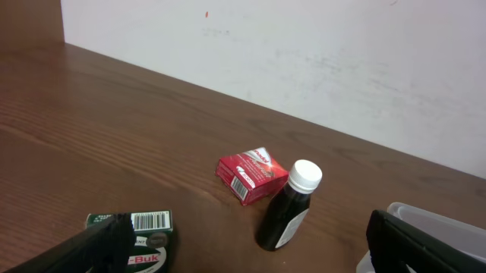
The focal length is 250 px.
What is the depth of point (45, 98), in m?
0.43
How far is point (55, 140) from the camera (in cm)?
34.5
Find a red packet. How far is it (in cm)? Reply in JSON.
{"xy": [250, 176], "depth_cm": 33.0}
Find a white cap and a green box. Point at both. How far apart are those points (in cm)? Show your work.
White cap: at (306, 176), depth: about 24.1 cm
Green box: at (148, 235), depth: about 20.2 cm
Offset in the image plane: about 14.6 cm
Depth offset = 24.1 - 20.2 = 3.9 cm
Straight-line distance = sqrt(offset in the image plane^2 + depth offset^2) = sqrt(14.6^2 + 3.9^2) = 15.1 cm
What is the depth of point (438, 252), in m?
0.06
